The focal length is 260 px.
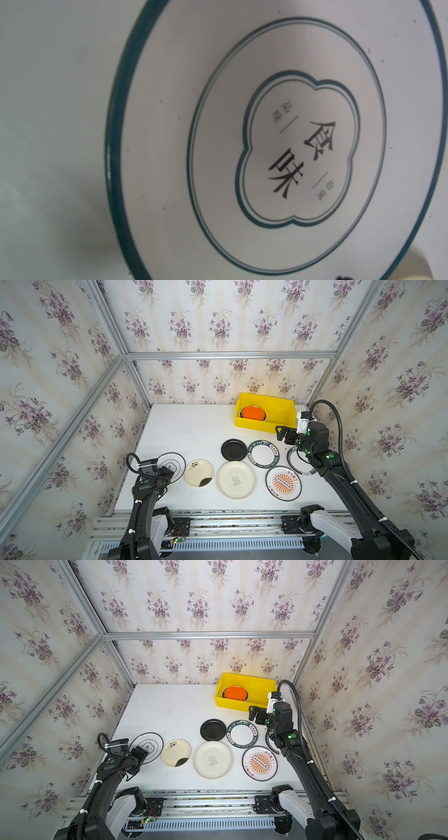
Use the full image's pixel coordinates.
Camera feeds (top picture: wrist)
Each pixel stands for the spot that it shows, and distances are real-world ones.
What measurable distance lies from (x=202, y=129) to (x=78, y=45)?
0.166 ft

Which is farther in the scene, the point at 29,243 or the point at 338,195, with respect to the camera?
the point at 338,195

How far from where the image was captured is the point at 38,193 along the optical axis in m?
0.09

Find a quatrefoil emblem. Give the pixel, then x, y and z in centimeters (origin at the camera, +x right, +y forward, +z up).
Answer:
[276,115], at (2.5, 12.5, 1.1)

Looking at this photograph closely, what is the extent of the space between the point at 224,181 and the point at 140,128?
0.139 feet

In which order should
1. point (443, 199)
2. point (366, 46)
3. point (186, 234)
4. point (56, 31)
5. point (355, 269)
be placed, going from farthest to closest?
point (443, 199)
point (355, 269)
point (366, 46)
point (186, 234)
point (56, 31)

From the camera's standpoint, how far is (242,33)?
112mm

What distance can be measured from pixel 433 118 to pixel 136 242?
0.19 m

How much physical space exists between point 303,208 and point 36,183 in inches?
4.61

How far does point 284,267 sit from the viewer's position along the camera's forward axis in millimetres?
141

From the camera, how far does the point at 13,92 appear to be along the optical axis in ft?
0.28

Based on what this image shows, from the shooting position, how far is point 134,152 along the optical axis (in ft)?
0.33

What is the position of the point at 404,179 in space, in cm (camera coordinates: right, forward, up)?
(12.0, 16.7, -2.5)

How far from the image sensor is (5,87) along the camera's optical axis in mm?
83

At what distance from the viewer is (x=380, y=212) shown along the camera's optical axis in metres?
0.16

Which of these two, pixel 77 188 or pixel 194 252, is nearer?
pixel 77 188

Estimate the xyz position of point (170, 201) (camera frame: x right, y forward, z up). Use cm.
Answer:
(-2.1, 11.0, -2.4)

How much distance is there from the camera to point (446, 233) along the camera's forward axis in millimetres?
198
